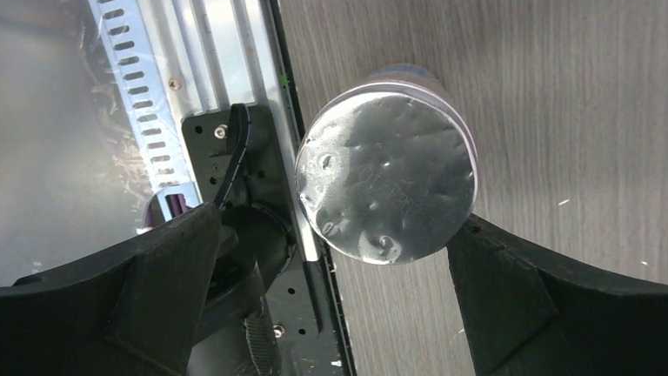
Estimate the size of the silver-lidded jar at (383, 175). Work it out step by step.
Physical size: about 5.7 cm
Edges: (308, 220), (465, 126)
Apparent size = sqrt((465 - 308)^2 + (220 - 126)^2) = 183 px
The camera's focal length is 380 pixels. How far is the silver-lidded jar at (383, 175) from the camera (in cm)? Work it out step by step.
Distance = focal length * physical size / apparent size = 380 * 5.7 / 183 = 11.8 cm
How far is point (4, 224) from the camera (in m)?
0.36
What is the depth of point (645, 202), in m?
0.24
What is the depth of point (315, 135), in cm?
11.6
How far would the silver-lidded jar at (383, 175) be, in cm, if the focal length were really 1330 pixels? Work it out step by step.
Distance = focal length * physical size / apparent size = 1330 * 5.7 / 183 = 41.4 cm
